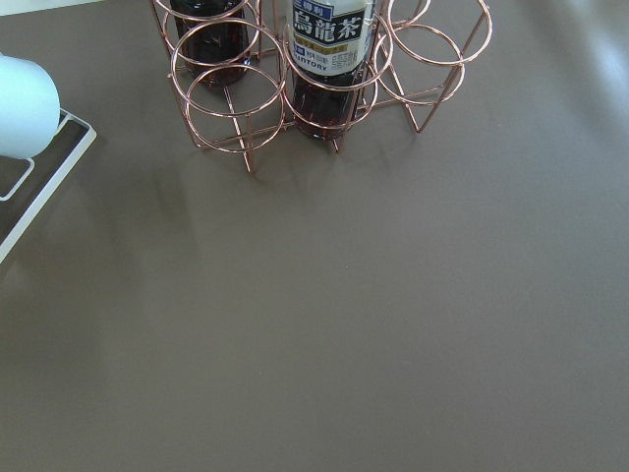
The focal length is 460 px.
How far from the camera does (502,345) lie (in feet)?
1.387

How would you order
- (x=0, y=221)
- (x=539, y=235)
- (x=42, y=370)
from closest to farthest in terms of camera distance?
(x=42, y=370), (x=0, y=221), (x=539, y=235)

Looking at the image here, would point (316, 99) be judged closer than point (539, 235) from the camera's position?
Yes

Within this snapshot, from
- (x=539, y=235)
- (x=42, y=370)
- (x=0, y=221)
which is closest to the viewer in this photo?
(x=42, y=370)

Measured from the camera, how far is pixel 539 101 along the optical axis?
0.496 m

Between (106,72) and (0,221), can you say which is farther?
(106,72)

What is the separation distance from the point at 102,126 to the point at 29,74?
110mm

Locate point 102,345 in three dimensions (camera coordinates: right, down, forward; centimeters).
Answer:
(-18.2, 9.2, 39.2)

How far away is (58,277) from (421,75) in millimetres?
410

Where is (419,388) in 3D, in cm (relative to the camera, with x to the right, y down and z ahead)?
(9.2, 13.3, 40.6)

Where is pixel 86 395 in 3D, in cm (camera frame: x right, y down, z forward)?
(-19.0, 13.1, 38.0)

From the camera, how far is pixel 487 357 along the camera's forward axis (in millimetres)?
418

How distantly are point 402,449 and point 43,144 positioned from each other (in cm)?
38.3

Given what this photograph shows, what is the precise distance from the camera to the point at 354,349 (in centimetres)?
41.0

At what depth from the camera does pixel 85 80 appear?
0.456 metres

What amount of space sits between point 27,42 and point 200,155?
21.6 cm

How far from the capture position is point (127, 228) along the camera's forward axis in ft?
1.379

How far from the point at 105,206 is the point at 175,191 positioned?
0.064 meters

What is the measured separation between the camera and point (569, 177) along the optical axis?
475mm

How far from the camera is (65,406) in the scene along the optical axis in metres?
0.377

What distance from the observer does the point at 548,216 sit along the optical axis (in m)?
0.461

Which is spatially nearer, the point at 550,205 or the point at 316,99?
the point at 316,99

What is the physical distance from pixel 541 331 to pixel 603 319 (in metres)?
0.067
